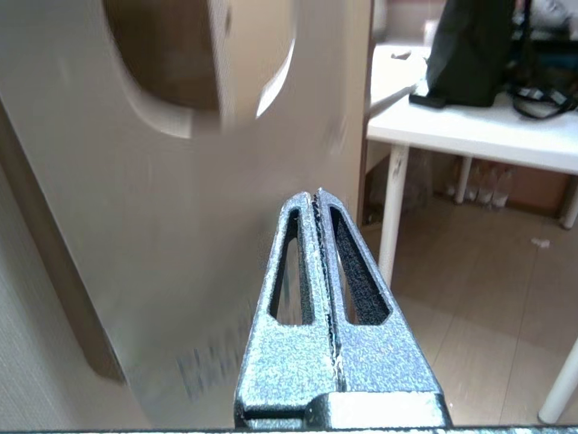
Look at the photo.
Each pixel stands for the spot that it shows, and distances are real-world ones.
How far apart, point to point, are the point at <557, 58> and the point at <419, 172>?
812 mm.
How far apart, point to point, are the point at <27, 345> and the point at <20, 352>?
3 mm.
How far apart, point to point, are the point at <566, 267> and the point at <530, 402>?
672 mm.
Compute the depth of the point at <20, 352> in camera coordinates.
134 mm.
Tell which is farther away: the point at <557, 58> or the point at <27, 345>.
The point at <557, 58>.
